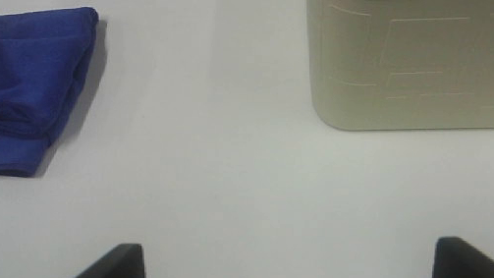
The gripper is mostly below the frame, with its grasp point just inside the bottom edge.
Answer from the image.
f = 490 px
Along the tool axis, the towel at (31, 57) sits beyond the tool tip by 297 millimetres.
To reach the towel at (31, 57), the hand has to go left.
